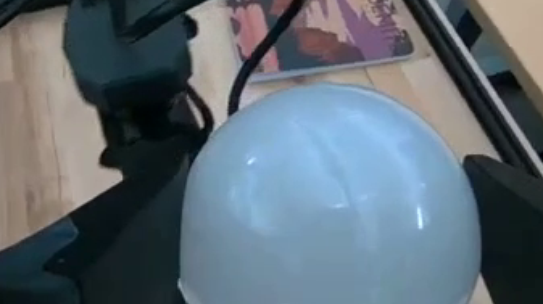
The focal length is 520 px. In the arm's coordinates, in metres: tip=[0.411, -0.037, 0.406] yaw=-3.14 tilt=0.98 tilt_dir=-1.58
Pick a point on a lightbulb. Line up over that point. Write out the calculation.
Lightbulb: pixel (329, 211)
Going straight down, the gripper lands at: (330, 169)
Error right in the picture ≈ -0.002 m
Error up in the picture ≈ -0.015 m
Picture right, in the arm's axes = (cos(yaw), sin(yaw)) = (cos(-3.14), sin(-3.14)) = (-1.000, -0.002)
Picture up, in the arm's axes = (-sin(yaw), cos(yaw)) = (0.002, -1.000)
Move = error right × picture right + error up × picture up = -0.002 × (-1.000, -0.002) + (-0.015) × (0.002, -1.000) = (0.002, 0.015) m
New position = tip + move = (0.411, -0.037) + (0.002, 0.015) = (0.413, -0.022) m
Distance to move = √(0.002² + 0.015²) = 0.015 m
Lined up before the move (within 0.02 m)? 0.015 < 0.02, so yes
